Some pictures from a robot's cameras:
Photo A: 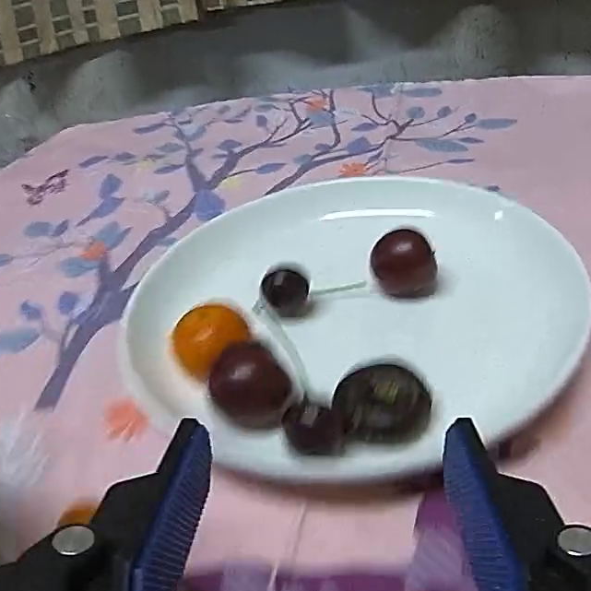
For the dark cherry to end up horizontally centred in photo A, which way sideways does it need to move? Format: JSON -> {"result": "left"}
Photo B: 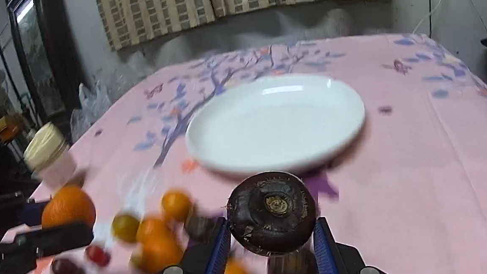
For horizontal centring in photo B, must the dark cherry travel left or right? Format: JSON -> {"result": "right"}
